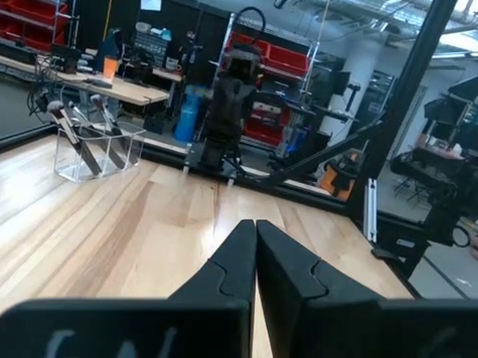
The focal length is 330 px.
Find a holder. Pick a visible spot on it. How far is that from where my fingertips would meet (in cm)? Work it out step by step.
Where the fingertips would meet: at (257, 236), depth ≈ 11.0 cm
Holder: at (114, 150), depth ≈ 61.8 cm
Ahead = object depth − fingertip depth = 61.8 − 11.0 = 50.8 cm
Right of the fingertips ≈ -22.4 cm
Down from the fingertips ≈ -7.5 cm
Total distance = √(ahead² + right² + down²) = √(50.8² + (-22.4)² + (-7.5)²) = 56.0 cm
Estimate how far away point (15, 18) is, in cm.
393.0
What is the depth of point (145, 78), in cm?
253.8
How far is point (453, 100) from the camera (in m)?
4.02
